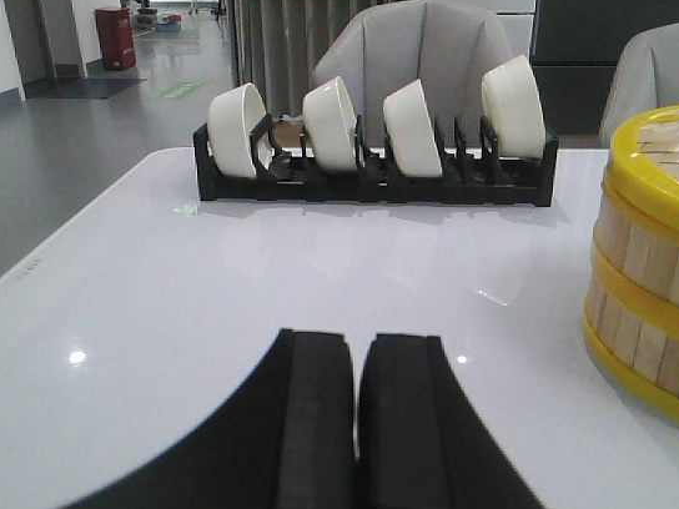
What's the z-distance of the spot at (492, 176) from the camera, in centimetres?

Approx. 70.7 cm

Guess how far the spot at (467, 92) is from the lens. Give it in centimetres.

Approx. 140.5 cm

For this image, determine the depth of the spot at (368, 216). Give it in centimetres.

Approx. 66.9 cm

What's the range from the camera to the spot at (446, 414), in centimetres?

Approx. 9.2 cm

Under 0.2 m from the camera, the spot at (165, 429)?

No

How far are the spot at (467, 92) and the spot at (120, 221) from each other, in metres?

Approx. 0.973 m

